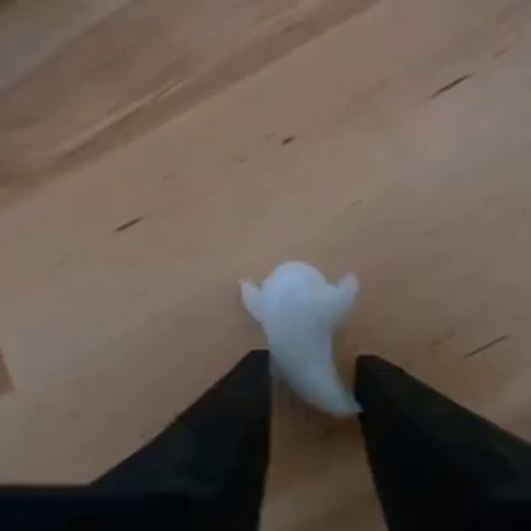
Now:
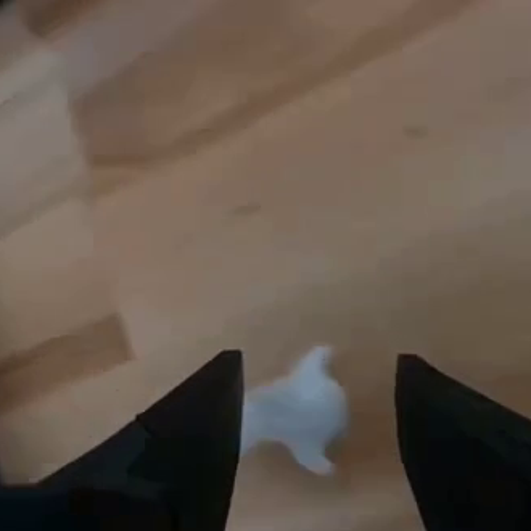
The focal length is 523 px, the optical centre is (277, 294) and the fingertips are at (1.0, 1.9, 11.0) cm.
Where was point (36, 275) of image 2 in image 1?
out of view
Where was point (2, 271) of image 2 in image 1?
out of view
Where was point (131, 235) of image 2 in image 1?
[7, 258]
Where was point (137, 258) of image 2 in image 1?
[15, 280]
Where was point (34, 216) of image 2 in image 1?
out of view
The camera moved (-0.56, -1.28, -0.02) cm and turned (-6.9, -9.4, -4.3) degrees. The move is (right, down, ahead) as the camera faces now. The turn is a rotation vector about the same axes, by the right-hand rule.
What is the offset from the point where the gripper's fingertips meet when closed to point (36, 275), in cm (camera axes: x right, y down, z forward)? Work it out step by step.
Match in image 1: out of view, so can't triangulate
Estimated depth ≈ 13.7 cm
Right of the camera = (x - centre x) × depth / focal length = (36 - 277) × 13.7 / 523 = -6.3 cm
Down from the camera = (y - centre y) × depth / focal length = (275 - 294) × 13.7 / 523 = -0.5 cm
Offset = (right, down, depth) - fingertips = (-6.3, -0.5, 13.7) - (1.0, 1.9, 11.0) = (-7.3, -2.4, 2.7) cm
Would the fingertips close on that exact spot? no
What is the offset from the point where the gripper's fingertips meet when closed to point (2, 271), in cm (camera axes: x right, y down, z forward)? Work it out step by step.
Match in image 1: out of view, so can't triangulate
Estimated depth ≈ 14.0 cm
Right of the camera = (x - centre x) × depth / focal length = (2 - 277) × 14.0 / 523 = -7.4 cm
Down from the camera = (y - centre y) × depth / focal length = (271 - 294) × 14.0 / 523 = -0.6 cm
Offset = (right, down, depth) - fingertips = (-7.4, -0.6, 14.0) - (1.0, 1.9, 11.0) = (-8.4, -2.5, 3.0) cm
Would the fingertips close on that exact spot? no
